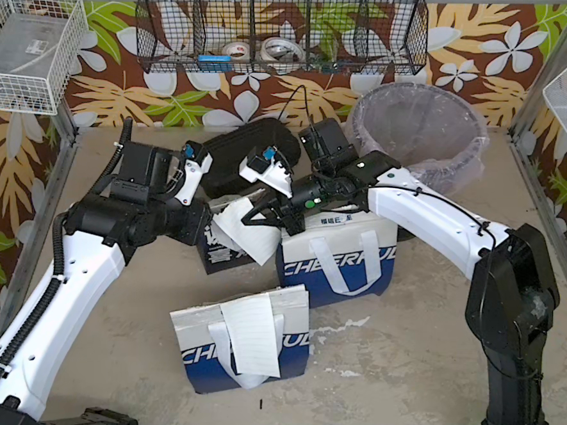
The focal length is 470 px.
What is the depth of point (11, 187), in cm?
100.7
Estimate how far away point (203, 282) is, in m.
0.958
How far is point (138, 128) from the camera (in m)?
1.273
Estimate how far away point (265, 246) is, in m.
0.824
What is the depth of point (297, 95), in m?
1.188
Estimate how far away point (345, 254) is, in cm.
79.1
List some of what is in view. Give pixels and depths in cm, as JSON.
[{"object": "tape roll in basket", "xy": [282, 53], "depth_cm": 99.2}, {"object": "front white receipt", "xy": [250, 322], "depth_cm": 67.8}, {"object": "blue item in black basket", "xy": [207, 62], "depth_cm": 91.0}, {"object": "black wire basket", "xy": [200, 20], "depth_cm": 98.1}]
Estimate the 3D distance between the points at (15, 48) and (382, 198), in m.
0.719
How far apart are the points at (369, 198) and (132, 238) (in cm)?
31.7
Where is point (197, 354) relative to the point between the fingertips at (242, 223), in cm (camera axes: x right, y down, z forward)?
-6.1, 18.8, -10.2
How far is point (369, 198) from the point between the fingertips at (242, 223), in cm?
24.9
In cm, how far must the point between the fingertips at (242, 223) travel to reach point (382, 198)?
27.4
